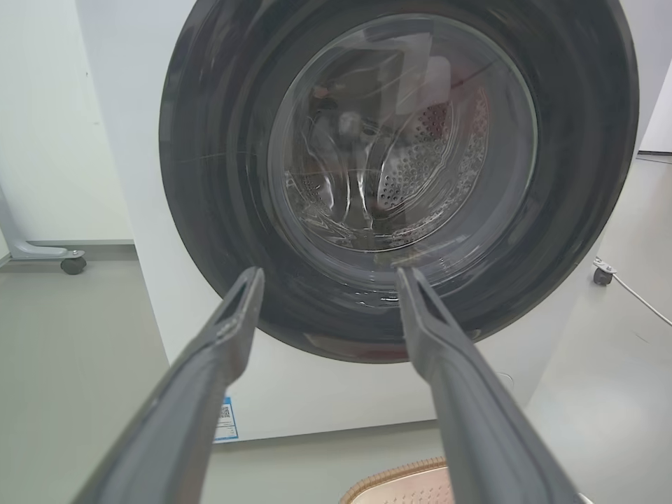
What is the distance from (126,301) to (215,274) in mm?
605

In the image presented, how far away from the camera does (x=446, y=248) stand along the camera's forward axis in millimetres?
460

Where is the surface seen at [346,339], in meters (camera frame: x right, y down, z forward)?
(0.014, 0.118, 0.457)

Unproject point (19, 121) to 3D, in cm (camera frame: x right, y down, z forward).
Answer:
(-81.6, -33.9, 83.7)

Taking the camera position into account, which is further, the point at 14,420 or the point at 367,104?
the point at 14,420

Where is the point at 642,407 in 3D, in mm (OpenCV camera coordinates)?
(680, 345, 725)

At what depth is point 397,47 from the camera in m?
0.334

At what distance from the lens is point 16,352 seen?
26.00 inches

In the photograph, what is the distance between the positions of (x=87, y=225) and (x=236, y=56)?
0.981 metres

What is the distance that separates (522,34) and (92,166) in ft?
3.409

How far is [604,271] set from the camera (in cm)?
112.2

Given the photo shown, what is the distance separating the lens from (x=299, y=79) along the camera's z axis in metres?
0.326

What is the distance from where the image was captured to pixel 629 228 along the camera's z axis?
161.0cm

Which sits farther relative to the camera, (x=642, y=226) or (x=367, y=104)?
(x=642, y=226)

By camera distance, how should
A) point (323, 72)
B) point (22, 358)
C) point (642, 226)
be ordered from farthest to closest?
1. point (642, 226)
2. point (22, 358)
3. point (323, 72)

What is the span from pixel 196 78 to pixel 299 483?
0.579m

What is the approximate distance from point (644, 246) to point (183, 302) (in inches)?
71.99

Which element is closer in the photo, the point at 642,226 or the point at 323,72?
the point at 323,72

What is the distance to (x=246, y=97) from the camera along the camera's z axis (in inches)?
12.44

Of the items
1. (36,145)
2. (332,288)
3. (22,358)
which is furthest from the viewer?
(36,145)

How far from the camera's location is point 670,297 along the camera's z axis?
1.124m

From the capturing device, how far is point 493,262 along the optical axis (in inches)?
17.26

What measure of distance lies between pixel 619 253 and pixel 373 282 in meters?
1.443
